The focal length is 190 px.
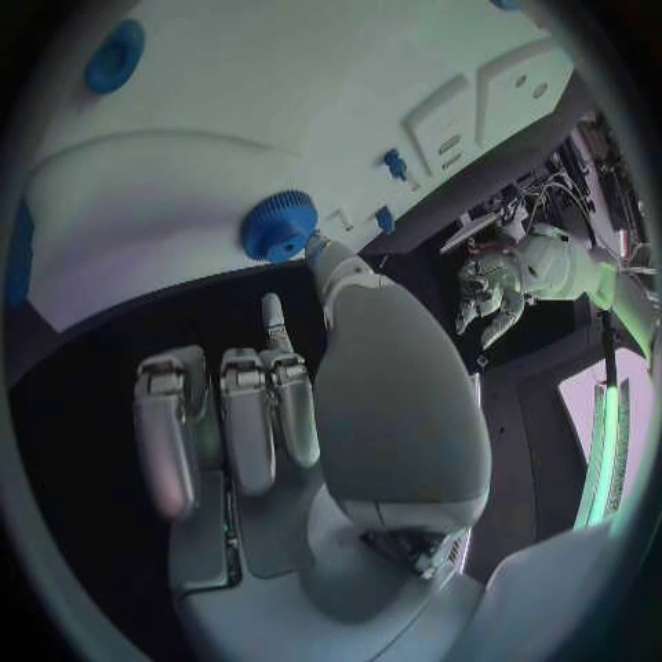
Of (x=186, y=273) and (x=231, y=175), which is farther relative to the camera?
(x=186, y=273)

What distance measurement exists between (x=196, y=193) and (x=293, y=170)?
0.185ft

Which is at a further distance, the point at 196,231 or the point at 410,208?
the point at 410,208

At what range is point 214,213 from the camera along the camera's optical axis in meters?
0.089

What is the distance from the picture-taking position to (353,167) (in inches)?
4.61

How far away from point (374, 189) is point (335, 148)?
7.8 centimetres

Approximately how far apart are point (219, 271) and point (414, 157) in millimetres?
192

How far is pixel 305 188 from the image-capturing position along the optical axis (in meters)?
0.116

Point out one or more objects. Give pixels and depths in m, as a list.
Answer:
- gear (282,225): 0.115 m

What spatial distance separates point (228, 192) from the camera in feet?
0.273

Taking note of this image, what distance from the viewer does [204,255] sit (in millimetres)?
116

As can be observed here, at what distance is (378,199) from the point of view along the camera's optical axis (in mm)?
179

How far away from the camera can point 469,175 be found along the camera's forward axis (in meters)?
0.203

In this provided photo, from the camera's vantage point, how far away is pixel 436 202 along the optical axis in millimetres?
263

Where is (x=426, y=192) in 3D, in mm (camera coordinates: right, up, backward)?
(141, 156, -211)

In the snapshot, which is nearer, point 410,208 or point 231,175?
point 231,175

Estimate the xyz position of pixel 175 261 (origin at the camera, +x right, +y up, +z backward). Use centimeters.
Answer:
(-10.2, 3.8, -9.9)

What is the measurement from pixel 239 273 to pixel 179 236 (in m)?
0.084
